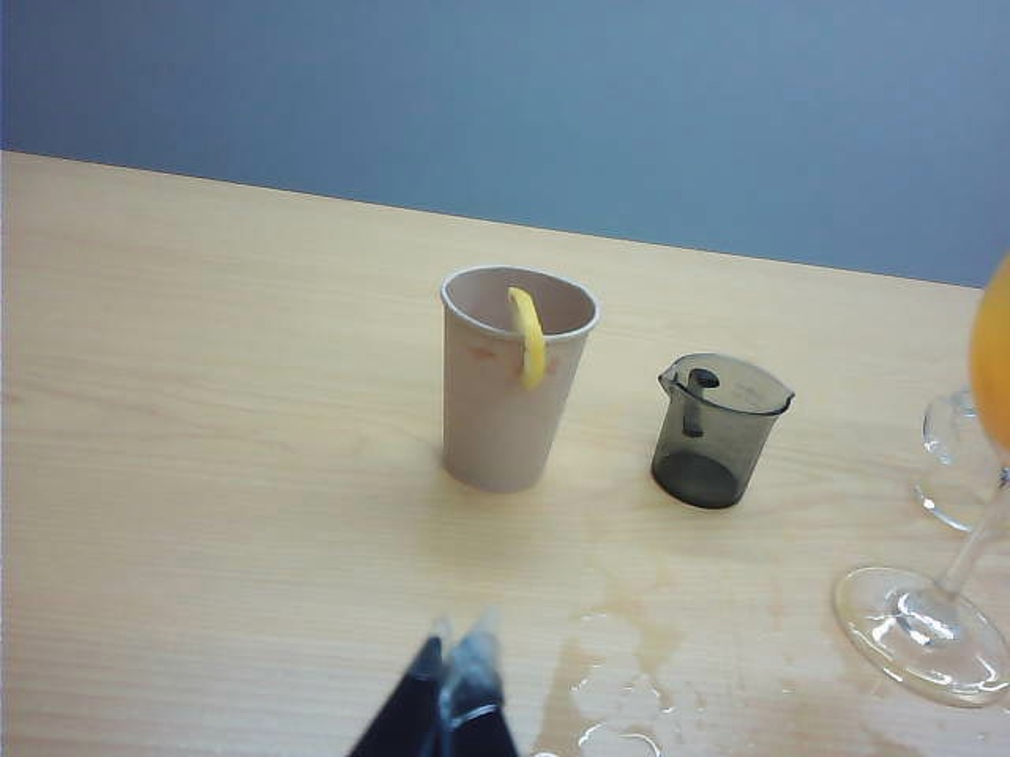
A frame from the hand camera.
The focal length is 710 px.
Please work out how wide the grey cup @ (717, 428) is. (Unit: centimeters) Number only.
5.0

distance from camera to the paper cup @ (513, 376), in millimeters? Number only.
303

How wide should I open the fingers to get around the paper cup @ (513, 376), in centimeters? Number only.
5.9

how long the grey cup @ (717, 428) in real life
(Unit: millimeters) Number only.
81

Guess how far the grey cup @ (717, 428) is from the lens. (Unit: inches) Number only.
13.3

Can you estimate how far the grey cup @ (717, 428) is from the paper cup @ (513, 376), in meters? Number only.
0.105

